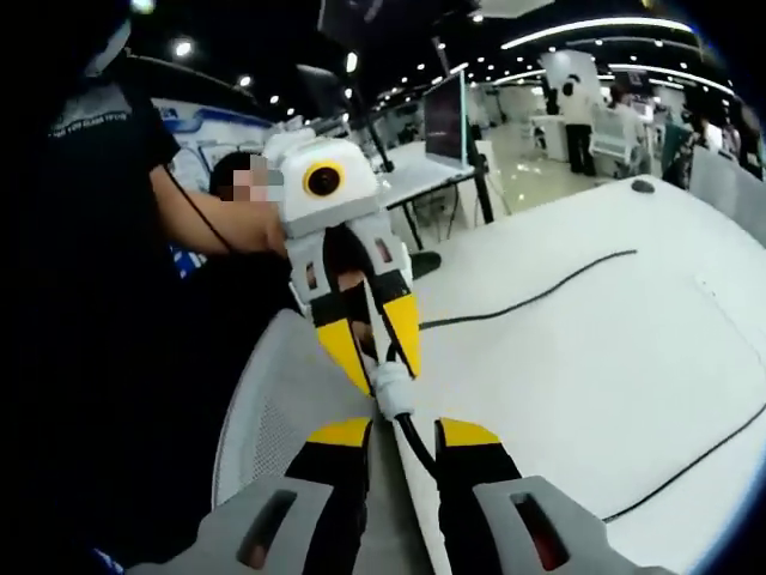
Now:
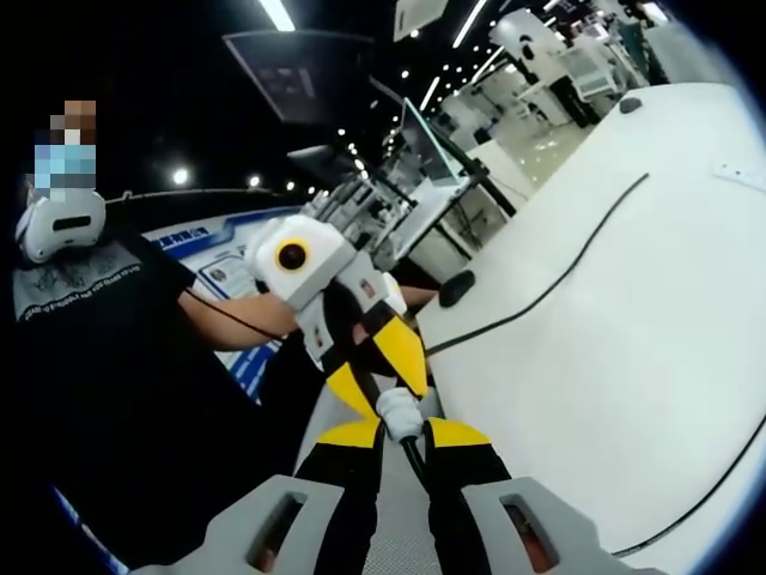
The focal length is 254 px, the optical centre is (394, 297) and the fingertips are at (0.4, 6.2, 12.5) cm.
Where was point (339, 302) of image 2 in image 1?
[344, 249]
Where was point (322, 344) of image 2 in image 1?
[315, 287]
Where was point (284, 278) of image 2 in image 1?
[302, 200]
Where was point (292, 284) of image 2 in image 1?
[305, 209]
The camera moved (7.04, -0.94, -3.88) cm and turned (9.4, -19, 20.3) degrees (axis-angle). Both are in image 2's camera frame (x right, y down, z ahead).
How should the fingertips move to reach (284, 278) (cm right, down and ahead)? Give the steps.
In image 1: (302, 200)
Lens distortion: small
Without the rotation = (302, 200) rotated by (-9.4, 19, -20.3) degrees = (373, 269)
Parallax in x = 373 − 284 = 89 px
Pixels from centre = 373 − 394 = -21 px
Depth = (focal length × move right − pixels from centre × move ahead) / parallax = (254 × 7.04 − (-21) × (-3.88)) / 89 = (1788.16 − 81.48) / 89 = 1706.68 / 89 = 19.2 cm
Right of the camera ≈ -9.0 cm
Down from the camera ≈ -1.6 cm
From the fingertips = (right, down, depth) − fingertips = (-9.0, -1.6, 19.2) − (0.4, 6.2, 12.5) = (-9.4, -7.8, 6.7) cm
Between the fingers? no
